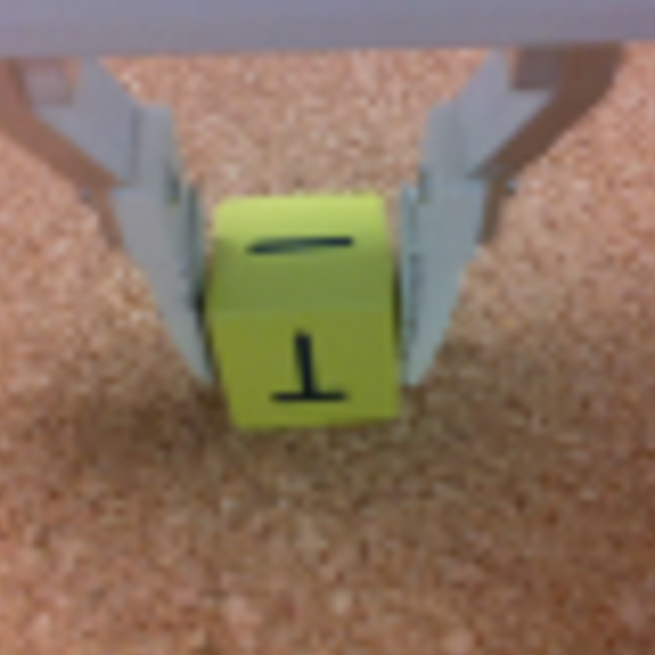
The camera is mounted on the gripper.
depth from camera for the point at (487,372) 18.6 cm
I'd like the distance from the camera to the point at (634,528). 15.8 cm
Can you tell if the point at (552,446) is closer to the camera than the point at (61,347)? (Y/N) Y
